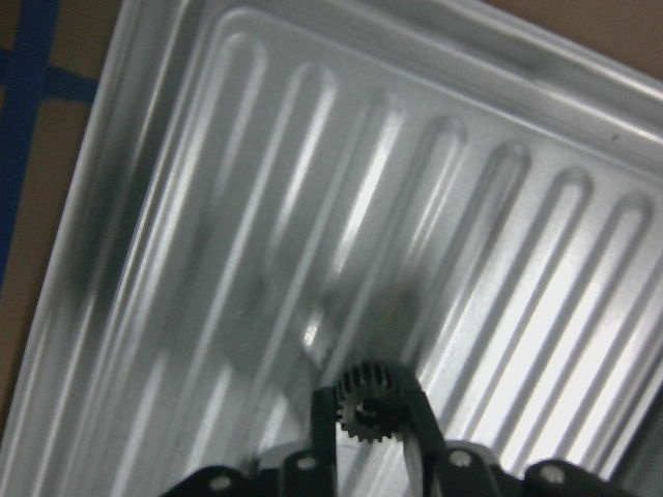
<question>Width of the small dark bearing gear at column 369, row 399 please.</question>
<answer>2cm.</answer>
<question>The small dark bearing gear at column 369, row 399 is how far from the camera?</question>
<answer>14cm.</answer>
